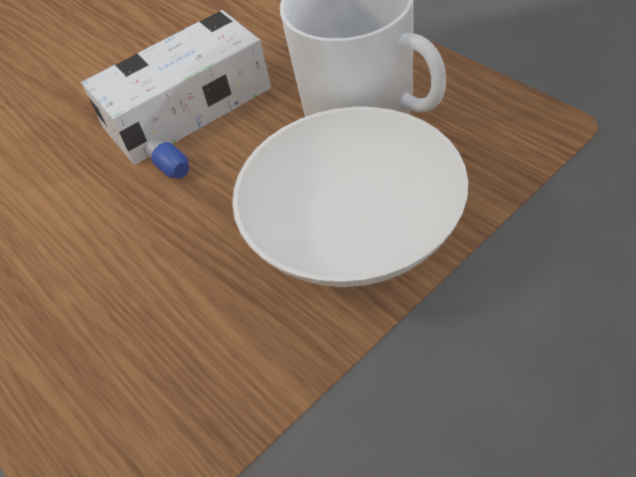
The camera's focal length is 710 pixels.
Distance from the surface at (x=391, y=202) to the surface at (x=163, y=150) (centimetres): 17.3 cm
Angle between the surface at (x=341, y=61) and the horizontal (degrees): 88 deg
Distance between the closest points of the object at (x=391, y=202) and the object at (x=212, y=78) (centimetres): 8.8 cm
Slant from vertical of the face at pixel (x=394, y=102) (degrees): 2 deg
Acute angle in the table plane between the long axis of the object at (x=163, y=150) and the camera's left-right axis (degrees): 49 deg
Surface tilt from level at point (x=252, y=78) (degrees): 90 deg
